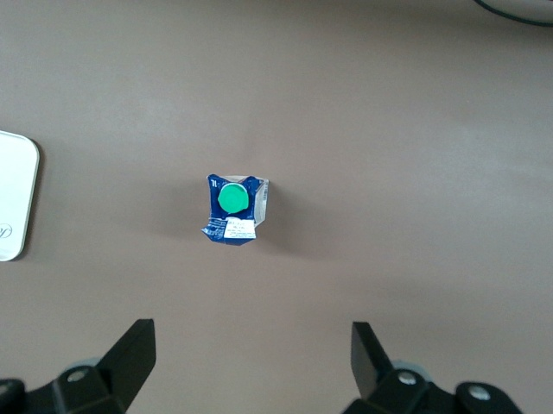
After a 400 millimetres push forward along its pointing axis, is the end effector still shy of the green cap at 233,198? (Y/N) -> N
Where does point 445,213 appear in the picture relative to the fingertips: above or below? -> above
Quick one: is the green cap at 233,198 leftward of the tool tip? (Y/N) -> Y
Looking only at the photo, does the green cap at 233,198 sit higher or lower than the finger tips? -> higher
